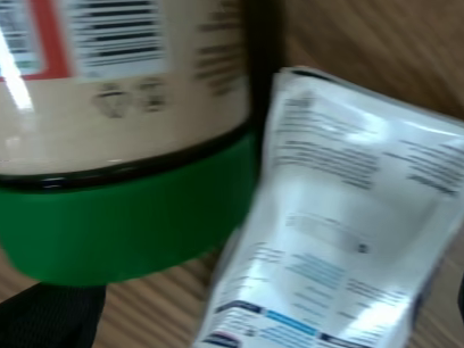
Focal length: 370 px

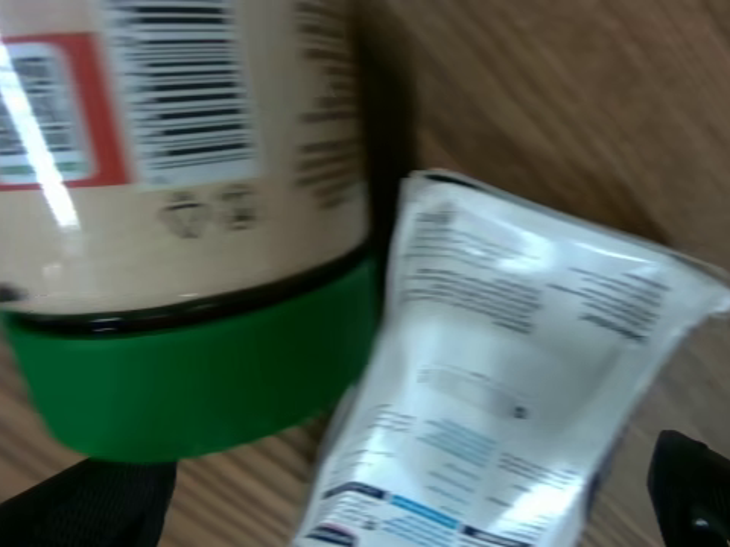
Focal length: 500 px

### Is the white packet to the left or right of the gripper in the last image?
Right.

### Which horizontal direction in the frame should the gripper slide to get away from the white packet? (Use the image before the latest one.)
Left.

